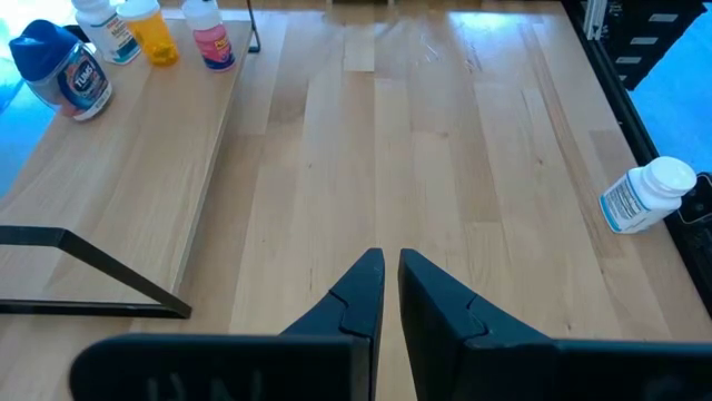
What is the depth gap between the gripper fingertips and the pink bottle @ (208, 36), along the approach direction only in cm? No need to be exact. 37cm
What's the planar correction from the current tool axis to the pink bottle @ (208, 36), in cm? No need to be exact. left by 19cm, then up by 10cm
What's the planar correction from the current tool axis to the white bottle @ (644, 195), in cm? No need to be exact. right by 27cm, then down by 6cm
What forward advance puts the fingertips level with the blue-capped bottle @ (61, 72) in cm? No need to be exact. 29cm
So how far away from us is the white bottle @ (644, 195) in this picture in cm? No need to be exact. 35cm
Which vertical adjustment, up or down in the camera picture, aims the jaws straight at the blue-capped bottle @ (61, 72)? up
